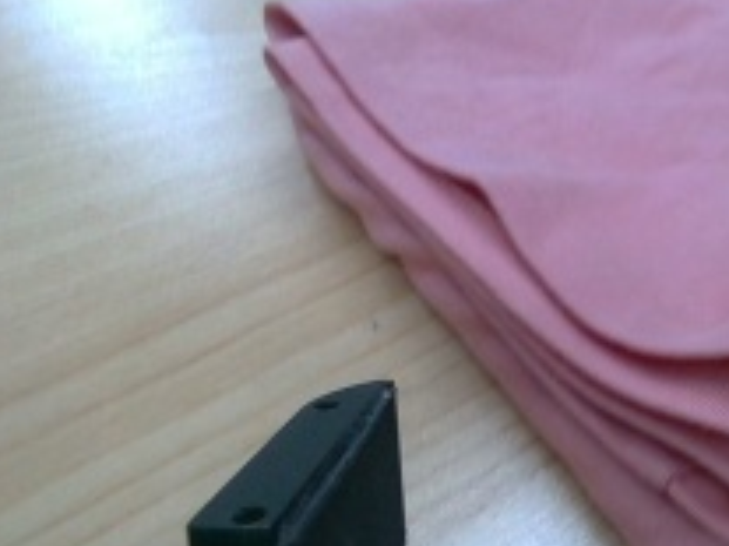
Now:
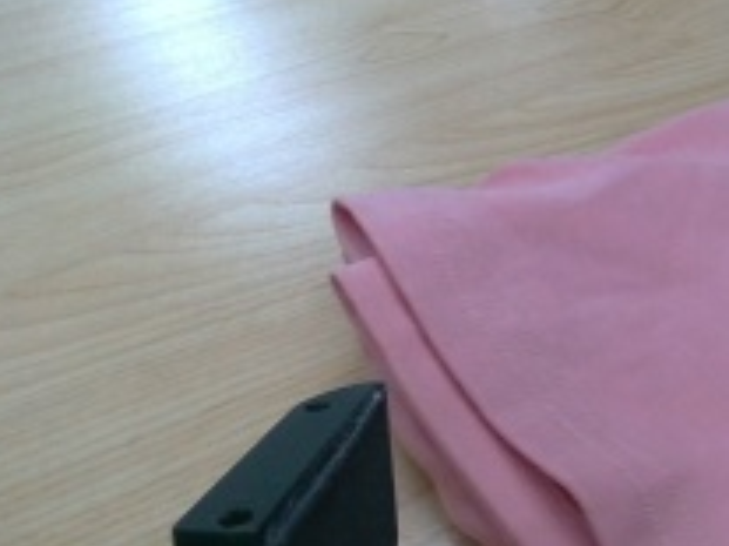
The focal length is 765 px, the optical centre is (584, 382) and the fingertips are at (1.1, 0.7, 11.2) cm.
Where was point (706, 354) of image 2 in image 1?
[600, 113]
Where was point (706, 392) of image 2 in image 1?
[599, 140]
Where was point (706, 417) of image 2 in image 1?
[599, 156]
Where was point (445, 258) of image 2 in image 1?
[367, 39]
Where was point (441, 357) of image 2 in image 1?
[365, 109]
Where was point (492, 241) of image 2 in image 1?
[410, 28]
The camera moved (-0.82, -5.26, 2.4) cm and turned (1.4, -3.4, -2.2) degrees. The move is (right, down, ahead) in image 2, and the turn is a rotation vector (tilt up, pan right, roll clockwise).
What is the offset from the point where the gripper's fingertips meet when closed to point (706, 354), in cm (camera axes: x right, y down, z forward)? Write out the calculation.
Match in image 1: (600, 113)
Lens distortion: small
Corrected for the turn = (600, 113) rotated by (-1.4, 3.4, 2.2) degrees = (655, 135)
Parallax in y = 135 - 354 = -219 px
Pixels from centre = 135 - 382 = -247 px
Depth = (focal length · move down - pixels from centre · move ahead) / parallax = (765 · (-5.26) - (-247) · 2.4) / (-219) = (-4023.9 - (-592.8)) / (-219) = -3431.1 / (-219) = 15.7 cm
Right of the camera = (x - centre x) · depth / focal length = (706 - 584) · 15.7 / 765 = 2.5 cm
Down from the camera = (y - centre y) · depth / focal length = (354 - 382) · 15.7 / 765 = -0.6 cm
From the fingertips = (right, down, depth) - fingertips = (2.5, -0.6, 15.7) - (1.1, 0.7, 11.2) = (1.4, -1.3, 4.5) cm
Is that point where the fingertips would close? no
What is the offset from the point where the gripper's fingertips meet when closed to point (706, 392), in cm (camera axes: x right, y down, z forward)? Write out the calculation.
Match in image 1: (599, 140)
Lens distortion: small
Corrected for the turn = (599, 140) rotated by (-1.4, 3.4, 2.2) degrees = (653, 161)
Parallax in y = 161 - 392 = -231 px
Pixels from centre = 161 - 382 = -221 px
Depth = (focal length · move down - pixels from centre · move ahead) / parallax = (765 · (-5.26) - (-221) · 2.4) / (-231) = (-4023.9 - (-530.4)) / (-231) = -3493.5 / (-231) = 15.1 cm
Right of the camera = (x - centre x) · depth / focal length = (706 - 584) · 15.1 / 765 = 2.4 cm
Down from the camera = (y - centre y) · depth / focal length = (392 - 382) · 15.1 / 765 = 0.2 cm
From the fingertips = (right, down, depth) - fingertips = (2.4, 0.2, 15.1) - (1.1, 0.7, 11.2) = (1.3, -0.5, 3.9) cm
Is that point where the fingertips would close? no
